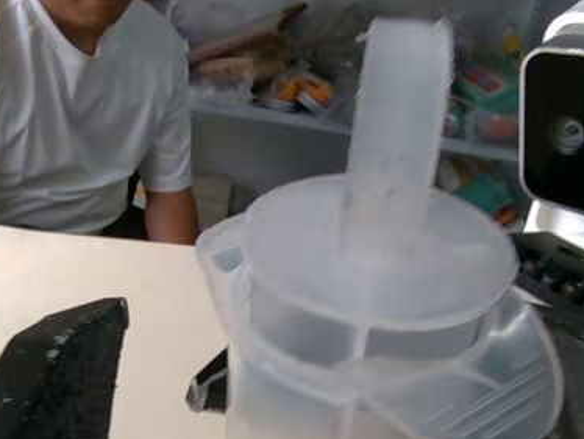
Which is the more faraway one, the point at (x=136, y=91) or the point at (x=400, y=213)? point at (x=136, y=91)
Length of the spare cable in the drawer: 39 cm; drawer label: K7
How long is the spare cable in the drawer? 39 cm
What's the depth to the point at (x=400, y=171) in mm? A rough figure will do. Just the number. 82
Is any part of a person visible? Yes, part of a person can be seen at the upper left.
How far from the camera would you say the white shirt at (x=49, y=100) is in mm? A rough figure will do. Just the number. 853
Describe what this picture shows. A translucent plastic container with a round top and an upright flat piece stands close to the lens, with a person sitting at a pale table and cluttered shelves behind.
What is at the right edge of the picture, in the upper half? A camera-like device with a lens
